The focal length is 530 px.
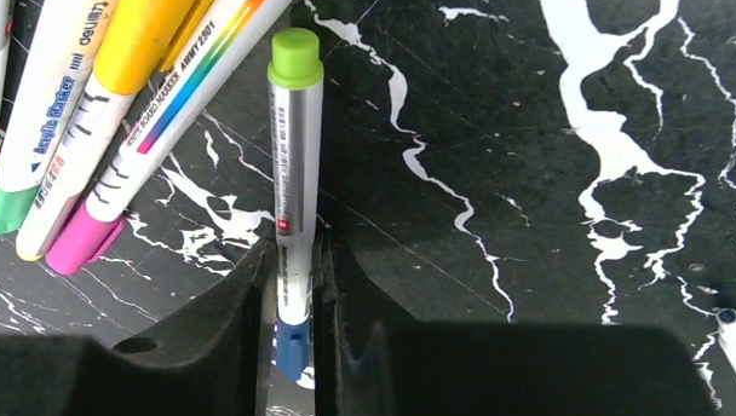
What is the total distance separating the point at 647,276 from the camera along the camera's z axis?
139 millimetres

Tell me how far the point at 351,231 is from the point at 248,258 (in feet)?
0.11

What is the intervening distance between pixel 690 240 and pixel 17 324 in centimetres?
27.1

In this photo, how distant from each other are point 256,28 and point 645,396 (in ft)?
0.26

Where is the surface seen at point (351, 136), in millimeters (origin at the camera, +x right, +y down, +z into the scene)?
(-4, -16, 118)

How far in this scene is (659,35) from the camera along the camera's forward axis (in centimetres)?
9.1

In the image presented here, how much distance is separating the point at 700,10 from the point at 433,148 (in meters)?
0.05

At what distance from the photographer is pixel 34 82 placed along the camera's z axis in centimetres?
10.5

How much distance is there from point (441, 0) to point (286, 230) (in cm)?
6.8

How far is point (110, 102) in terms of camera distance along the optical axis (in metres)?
0.11

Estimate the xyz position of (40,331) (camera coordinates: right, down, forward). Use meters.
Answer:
(-0.156, 0.059, 0.239)

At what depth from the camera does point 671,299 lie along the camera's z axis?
14.5 cm

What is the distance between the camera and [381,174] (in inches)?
4.96

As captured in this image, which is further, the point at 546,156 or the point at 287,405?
the point at 287,405

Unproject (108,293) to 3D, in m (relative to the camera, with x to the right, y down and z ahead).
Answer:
(-0.101, 0.033, 0.197)

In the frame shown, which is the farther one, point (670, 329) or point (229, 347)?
point (670, 329)

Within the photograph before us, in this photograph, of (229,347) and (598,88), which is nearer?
(229,347)

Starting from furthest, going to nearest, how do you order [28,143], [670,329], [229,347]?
[670,329] → [28,143] → [229,347]

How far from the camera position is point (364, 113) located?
11.3cm

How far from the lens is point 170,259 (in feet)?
0.56

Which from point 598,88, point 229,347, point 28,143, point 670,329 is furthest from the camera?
point 670,329

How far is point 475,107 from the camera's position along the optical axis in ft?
0.35

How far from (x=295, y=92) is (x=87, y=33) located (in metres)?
0.04
